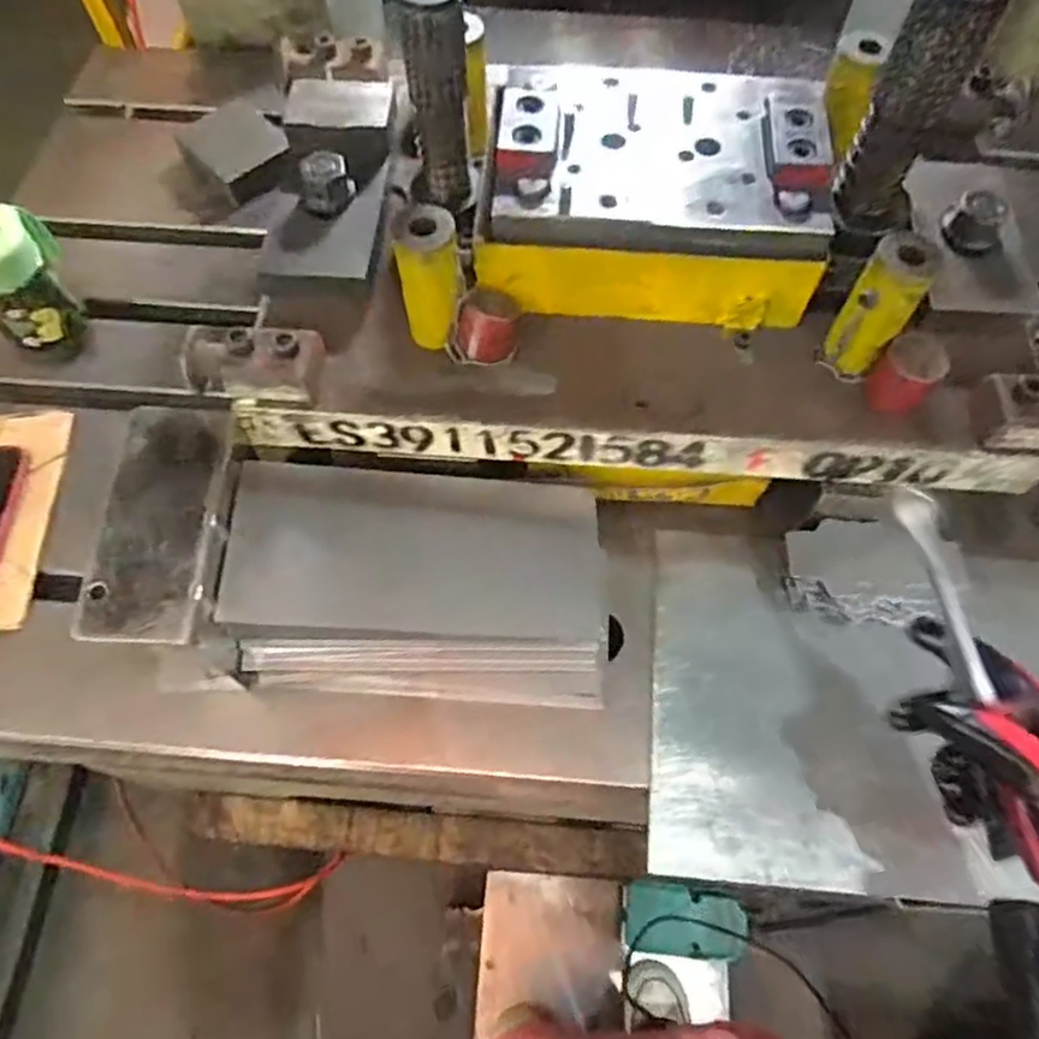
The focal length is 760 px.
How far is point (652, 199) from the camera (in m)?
0.51
